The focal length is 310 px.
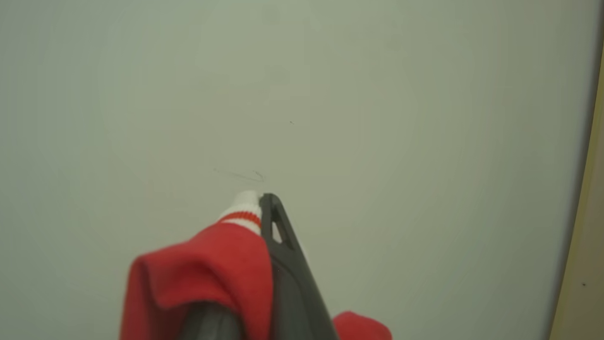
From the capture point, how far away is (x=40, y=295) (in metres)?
0.363

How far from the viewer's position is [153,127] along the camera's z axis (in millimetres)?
414

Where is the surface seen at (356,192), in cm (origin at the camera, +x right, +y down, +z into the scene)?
(9.0, 3.7, 51.3)

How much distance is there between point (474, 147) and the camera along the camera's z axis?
0.537 m

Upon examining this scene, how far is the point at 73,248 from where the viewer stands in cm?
38.0

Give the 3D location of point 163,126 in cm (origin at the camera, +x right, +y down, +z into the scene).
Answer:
(-19.5, -6.3, 41.9)

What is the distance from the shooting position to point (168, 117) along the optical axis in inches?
16.56

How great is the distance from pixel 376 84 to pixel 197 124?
283 mm

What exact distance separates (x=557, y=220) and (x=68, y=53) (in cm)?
83.4

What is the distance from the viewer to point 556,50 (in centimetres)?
55.8

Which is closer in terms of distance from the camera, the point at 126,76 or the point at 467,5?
the point at 126,76

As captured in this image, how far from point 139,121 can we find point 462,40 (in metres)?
0.517

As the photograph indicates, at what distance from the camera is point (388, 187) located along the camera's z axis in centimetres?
52.6

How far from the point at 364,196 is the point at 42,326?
0.518 meters

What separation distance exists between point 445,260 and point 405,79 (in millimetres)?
311

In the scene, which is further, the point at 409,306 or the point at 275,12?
the point at 409,306

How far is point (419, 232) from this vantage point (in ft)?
1.729

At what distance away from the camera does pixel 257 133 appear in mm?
464

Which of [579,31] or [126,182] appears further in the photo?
[579,31]

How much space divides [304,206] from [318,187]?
38 mm

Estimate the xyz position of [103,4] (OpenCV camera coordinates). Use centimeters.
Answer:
(-26.0, -21.9, 38.3)
